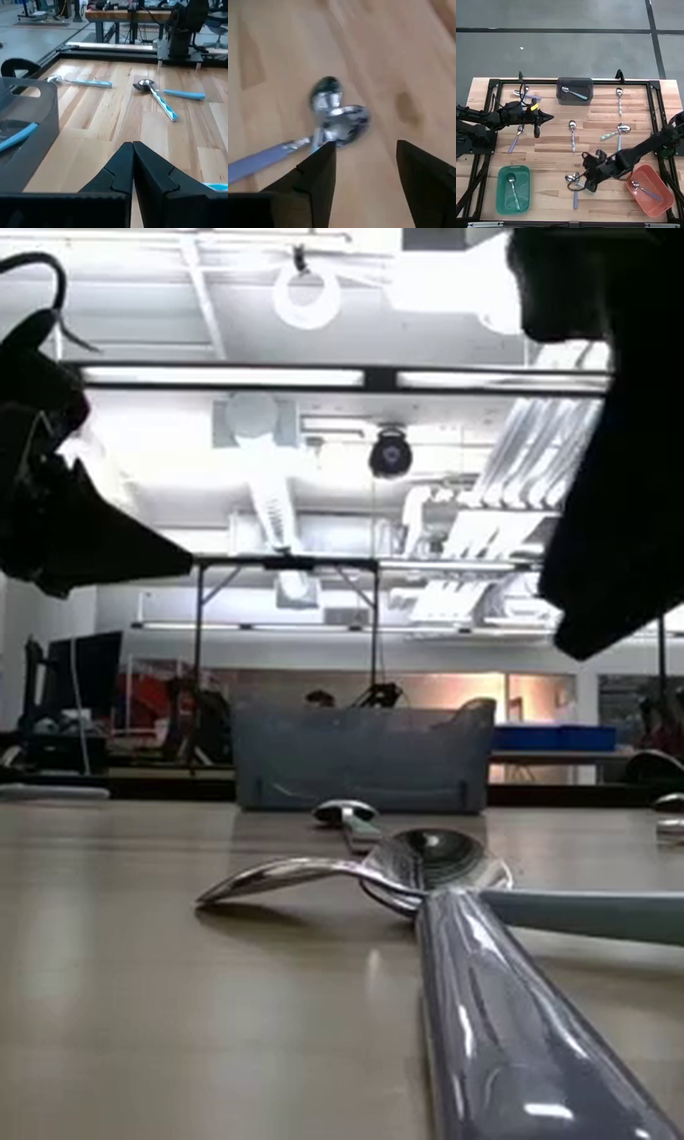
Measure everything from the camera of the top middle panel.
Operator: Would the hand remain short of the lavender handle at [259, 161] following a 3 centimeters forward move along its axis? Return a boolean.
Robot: true
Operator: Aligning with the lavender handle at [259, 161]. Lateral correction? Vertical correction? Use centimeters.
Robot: left: 9.4 centimeters; down: 5.3 centimeters
